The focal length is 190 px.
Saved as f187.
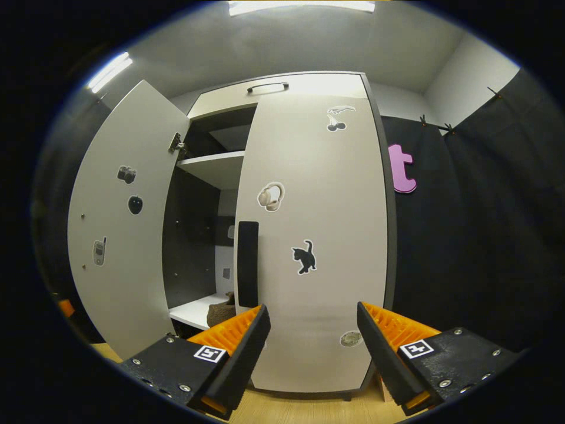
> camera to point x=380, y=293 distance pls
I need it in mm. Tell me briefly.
The distance between the lens and point x=380, y=293 is 246mm.
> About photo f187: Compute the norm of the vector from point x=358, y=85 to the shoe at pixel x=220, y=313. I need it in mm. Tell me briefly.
From point x=358, y=85 to the shoe at pixel x=220, y=313 it is 699mm.
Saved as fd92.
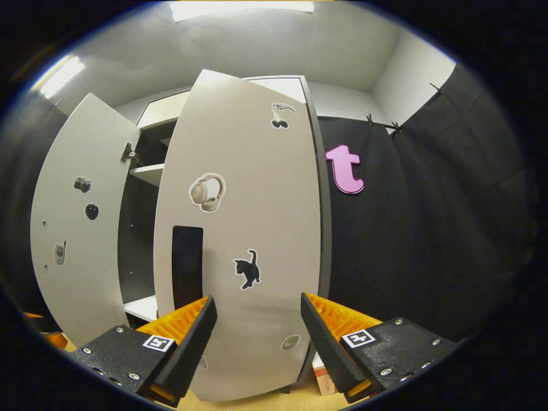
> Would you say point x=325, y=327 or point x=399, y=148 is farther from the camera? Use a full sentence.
Of the pair point x=325, y=327 and point x=399, y=148, the one farther out is point x=399, y=148.
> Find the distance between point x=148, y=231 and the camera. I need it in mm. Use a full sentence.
From the look of it, point x=148, y=231 is 497mm from the camera.
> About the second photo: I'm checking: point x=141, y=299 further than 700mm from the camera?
nope
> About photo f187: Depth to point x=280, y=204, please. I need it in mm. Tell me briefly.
The depth at point x=280, y=204 is 312mm.
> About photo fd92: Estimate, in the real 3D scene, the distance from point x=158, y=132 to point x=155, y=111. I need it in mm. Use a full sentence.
In the real scene, point x=158, y=132 and point x=155, y=111 are separated by 95mm, point to point.
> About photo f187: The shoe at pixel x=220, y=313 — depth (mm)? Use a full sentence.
From where the picture was taken, the shoe at pixel x=220, y=313 is about 319mm away.
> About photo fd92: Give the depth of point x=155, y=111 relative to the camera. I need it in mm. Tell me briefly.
Point x=155, y=111 appears at a camera distance of 429mm.
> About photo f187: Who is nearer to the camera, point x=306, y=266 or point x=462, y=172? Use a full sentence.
Of point x=306, y=266 and point x=462, y=172, the one in front from the camera's view is point x=306, y=266.
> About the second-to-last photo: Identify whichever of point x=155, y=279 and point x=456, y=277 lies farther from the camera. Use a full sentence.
When point x=155, y=279 and point x=456, y=277 are compared by camera distance, the farther is point x=456, y=277.
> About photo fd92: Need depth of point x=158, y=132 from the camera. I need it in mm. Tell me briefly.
In camera coordinates, point x=158, y=132 has a depth of 458mm.
